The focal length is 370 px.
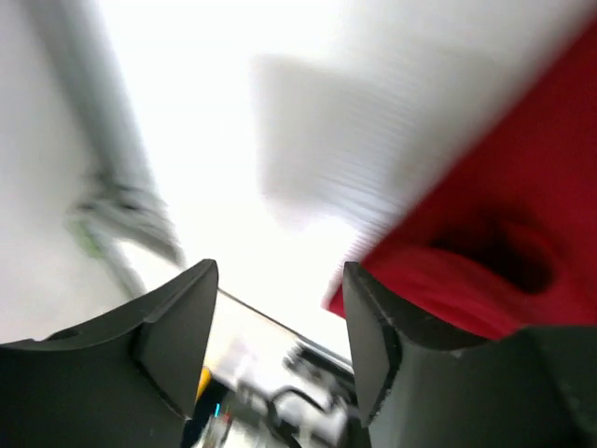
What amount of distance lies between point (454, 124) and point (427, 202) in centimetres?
3.5

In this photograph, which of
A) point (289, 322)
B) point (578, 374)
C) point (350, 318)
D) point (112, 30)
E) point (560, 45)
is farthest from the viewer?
point (289, 322)

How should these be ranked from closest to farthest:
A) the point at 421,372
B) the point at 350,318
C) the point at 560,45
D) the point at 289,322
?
the point at 421,372 < the point at 560,45 < the point at 350,318 < the point at 289,322

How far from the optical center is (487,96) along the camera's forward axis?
3.86 inches

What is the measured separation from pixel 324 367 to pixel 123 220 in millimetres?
232

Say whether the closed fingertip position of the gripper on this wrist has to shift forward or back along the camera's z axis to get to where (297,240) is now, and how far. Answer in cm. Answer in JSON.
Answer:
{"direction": "forward", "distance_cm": 5.6}

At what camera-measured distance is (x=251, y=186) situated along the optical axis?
0.617 ft

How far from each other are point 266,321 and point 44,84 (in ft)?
0.822

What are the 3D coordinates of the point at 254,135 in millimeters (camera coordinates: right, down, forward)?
(-16, -39, 157)

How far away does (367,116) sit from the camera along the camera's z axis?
0.399 ft

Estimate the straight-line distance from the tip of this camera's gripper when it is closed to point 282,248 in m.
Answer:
0.073

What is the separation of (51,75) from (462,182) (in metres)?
0.254

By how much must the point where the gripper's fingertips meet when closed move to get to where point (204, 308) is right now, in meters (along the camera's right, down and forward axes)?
(-0.026, 0.012, -0.018)

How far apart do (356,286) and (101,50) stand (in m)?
0.158

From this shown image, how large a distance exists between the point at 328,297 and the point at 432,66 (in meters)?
0.167

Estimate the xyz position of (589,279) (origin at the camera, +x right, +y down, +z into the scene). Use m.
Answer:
(0.103, 0.018, 0.125)

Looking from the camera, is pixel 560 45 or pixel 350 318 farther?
pixel 350 318

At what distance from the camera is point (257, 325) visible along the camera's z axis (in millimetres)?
366

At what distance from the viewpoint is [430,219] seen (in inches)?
5.61

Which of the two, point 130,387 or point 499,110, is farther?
point 499,110

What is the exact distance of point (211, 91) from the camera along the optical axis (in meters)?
0.150

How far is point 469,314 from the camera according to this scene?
6.20 inches

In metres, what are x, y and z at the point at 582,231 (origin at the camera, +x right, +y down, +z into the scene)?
(0.091, 0.001, 0.113)

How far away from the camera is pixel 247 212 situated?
0.210m

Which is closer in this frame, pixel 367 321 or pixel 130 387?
pixel 130 387

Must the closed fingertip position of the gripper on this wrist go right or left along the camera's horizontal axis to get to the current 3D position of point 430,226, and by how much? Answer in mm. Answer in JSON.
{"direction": "right", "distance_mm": 61}

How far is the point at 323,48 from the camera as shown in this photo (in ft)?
0.364
